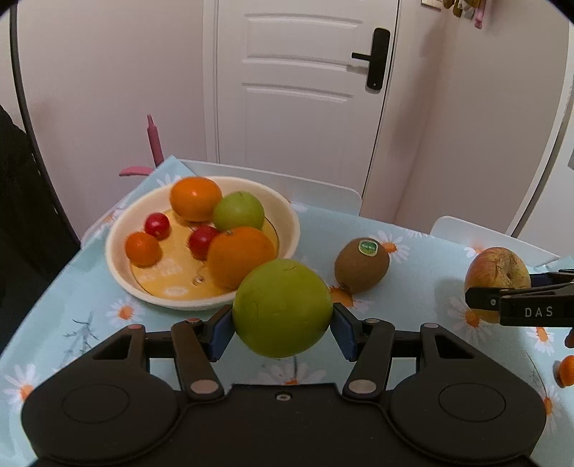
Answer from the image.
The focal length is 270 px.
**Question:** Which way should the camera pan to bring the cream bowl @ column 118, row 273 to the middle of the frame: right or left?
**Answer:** left

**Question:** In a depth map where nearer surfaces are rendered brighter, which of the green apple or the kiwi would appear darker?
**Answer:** the kiwi

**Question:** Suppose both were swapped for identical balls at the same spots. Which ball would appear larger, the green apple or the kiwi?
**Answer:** the green apple

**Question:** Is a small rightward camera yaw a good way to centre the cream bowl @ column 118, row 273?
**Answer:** no

